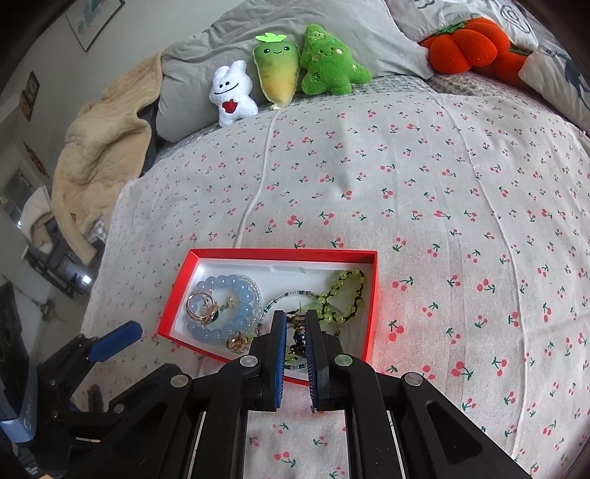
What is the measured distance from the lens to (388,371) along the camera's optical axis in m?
0.14

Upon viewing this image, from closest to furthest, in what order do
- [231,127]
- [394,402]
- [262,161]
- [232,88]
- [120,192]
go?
1. [394,402]
2. [262,161]
3. [231,127]
4. [232,88]
5. [120,192]

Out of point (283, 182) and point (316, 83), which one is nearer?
point (283, 182)

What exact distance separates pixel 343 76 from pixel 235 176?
33.4 centimetres

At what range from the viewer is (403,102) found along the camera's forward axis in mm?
266

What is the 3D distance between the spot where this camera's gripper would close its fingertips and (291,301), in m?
0.04

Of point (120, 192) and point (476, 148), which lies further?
point (120, 192)

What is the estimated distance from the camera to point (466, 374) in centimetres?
11.5

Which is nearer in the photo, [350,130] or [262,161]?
[350,130]

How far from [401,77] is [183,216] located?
0.63m

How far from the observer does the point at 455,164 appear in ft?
0.70

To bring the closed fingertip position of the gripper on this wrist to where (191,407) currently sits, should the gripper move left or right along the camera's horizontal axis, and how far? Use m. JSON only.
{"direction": "left", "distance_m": 0.037}

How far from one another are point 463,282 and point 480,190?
0.13m

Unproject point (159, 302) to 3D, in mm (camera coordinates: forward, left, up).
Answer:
(257, 181, -57)

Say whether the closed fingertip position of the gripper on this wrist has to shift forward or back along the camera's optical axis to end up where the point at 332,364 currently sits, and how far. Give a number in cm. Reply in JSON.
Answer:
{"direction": "back", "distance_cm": 5.2}

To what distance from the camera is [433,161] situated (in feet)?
0.74

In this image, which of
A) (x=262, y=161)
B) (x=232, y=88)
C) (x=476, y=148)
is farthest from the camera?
(x=232, y=88)

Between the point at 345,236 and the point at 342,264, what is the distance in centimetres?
5.5

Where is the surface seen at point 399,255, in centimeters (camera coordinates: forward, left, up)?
(18.8, -9.2, 0.4)

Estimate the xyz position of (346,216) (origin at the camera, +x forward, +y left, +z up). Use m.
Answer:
(0.220, -0.050, 0.043)

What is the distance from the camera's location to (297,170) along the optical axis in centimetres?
29.3

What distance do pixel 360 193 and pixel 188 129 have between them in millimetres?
665

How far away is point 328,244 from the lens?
21.2 centimetres

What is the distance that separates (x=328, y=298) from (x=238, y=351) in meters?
0.08

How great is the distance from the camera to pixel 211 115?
54.8 centimetres

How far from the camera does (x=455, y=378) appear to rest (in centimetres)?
11.8

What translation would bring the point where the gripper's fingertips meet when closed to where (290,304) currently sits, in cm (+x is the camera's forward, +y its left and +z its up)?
(3.8, 0.5, 0.3)
